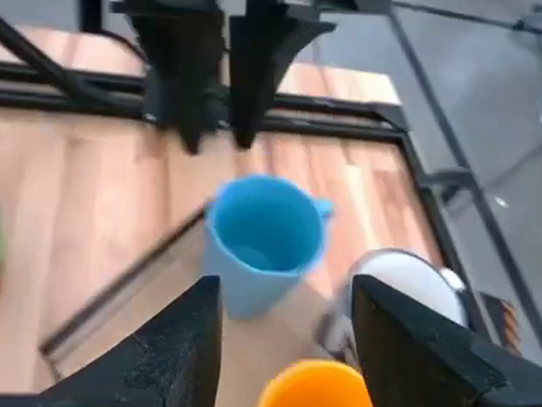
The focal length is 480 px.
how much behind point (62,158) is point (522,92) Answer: 87.1 inches
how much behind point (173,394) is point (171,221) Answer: 21.6 inches
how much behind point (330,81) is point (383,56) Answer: 70.9 inches
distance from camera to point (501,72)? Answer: 114.5 inches
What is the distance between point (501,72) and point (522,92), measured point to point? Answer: 6.8 inches
